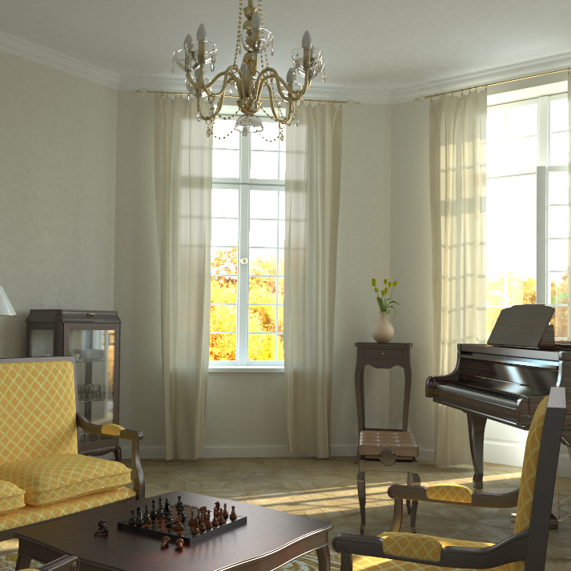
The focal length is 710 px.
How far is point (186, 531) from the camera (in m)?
2.788
